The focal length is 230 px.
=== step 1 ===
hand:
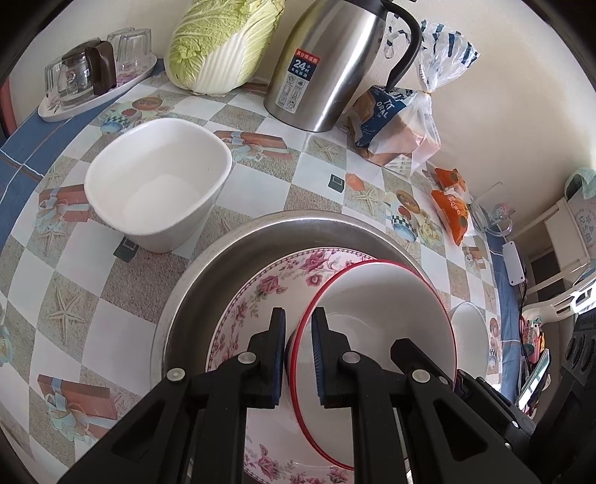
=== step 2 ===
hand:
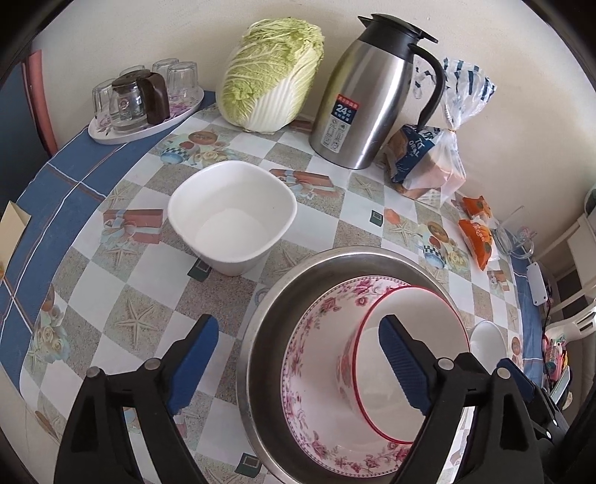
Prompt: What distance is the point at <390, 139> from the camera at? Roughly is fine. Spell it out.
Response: three hundred sixty-five millimetres

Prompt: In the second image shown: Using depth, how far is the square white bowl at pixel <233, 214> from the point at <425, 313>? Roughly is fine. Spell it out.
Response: two hundred twenty-six millimetres

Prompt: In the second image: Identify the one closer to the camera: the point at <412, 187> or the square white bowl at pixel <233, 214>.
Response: the square white bowl at pixel <233, 214>

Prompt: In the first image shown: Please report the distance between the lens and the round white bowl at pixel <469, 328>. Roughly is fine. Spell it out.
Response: two hundred nineteen millimetres

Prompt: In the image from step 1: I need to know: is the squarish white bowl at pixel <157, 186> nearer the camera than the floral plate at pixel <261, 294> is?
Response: no

